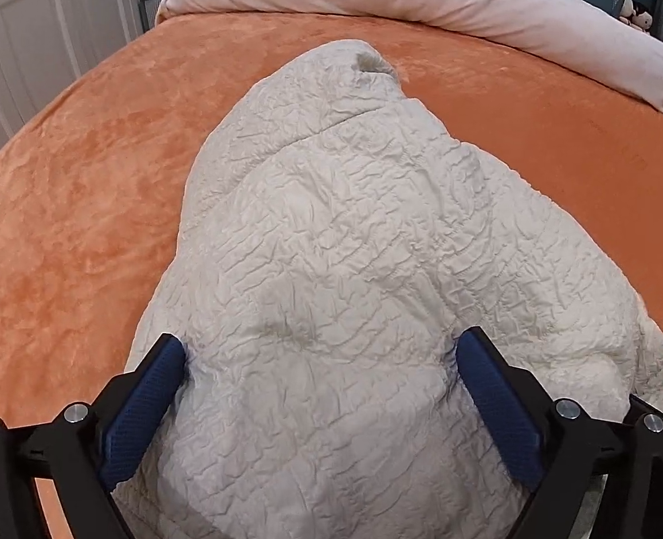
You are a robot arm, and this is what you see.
Pixel (248,23) has a depth from the camera of 59.4 centimeters.
In camera coordinates, pixel (121,308) has a depth of 20.5 centimeters.
Relative to the camera, pixel (161,316) sits at a depth of 12.4 centimeters.
In camera coordinates, pixel (552,177) has a depth of 30.0 centimeters.
